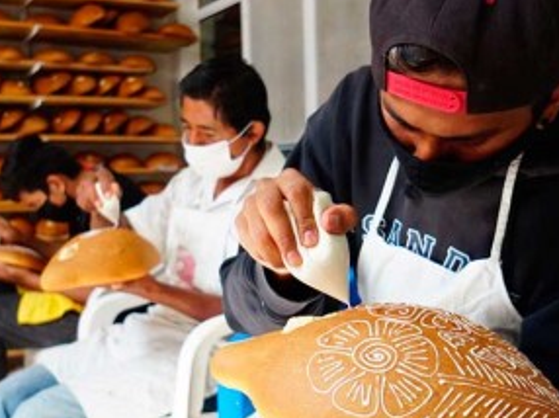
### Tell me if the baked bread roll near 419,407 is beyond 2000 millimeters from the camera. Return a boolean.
false

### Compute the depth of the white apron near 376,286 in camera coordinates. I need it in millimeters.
around 1103 millimeters

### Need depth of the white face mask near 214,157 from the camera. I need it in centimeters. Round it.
around 172 centimeters

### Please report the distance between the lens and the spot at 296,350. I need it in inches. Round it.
around 32 inches

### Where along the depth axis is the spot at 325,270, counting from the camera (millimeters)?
around 873 millimeters

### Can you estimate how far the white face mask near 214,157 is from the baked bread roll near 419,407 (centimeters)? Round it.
around 105 centimeters

